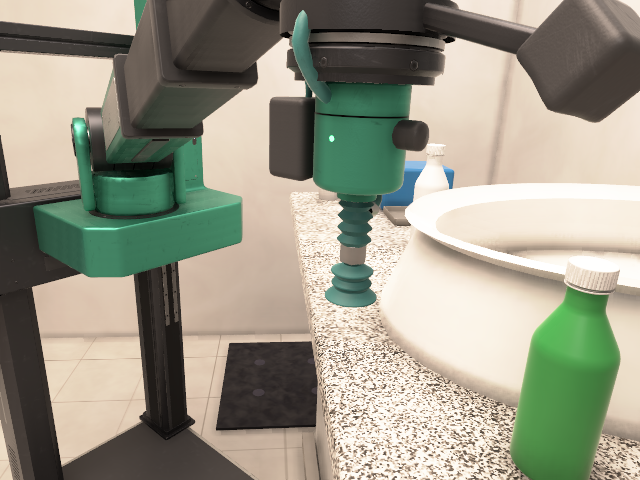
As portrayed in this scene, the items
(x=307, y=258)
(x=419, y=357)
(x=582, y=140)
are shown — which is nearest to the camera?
(x=419, y=357)

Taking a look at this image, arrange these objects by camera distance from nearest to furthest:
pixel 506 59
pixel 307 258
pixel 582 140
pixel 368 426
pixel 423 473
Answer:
pixel 423 473, pixel 368 426, pixel 307 258, pixel 582 140, pixel 506 59

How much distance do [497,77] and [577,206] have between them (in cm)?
139.6

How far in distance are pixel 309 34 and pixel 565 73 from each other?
0.287ft

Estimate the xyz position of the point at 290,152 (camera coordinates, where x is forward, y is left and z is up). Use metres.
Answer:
(0.210, 0.013, 0.039)

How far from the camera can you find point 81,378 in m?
1.998

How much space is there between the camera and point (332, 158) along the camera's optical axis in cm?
19.1

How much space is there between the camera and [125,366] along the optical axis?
2093 mm

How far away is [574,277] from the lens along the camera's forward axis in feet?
1.232

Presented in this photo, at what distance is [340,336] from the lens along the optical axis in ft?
2.136

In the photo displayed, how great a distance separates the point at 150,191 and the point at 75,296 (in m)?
1.672

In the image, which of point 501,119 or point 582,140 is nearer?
point 582,140

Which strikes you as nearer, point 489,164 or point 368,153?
point 368,153

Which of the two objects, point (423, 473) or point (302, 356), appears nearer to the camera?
point (423, 473)

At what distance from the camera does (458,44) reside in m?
2.058

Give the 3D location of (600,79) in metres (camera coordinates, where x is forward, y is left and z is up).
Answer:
(0.117, -0.069, 0.040)

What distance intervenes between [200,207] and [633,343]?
0.734 metres

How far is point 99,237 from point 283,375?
1.408m

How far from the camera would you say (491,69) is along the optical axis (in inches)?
82.89

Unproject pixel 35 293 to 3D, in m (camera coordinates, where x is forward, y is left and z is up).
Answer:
(2.219, 1.333, -0.251)

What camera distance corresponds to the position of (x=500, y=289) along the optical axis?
1.747ft

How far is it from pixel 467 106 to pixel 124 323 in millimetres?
1919

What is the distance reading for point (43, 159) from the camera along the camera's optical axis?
203.6cm
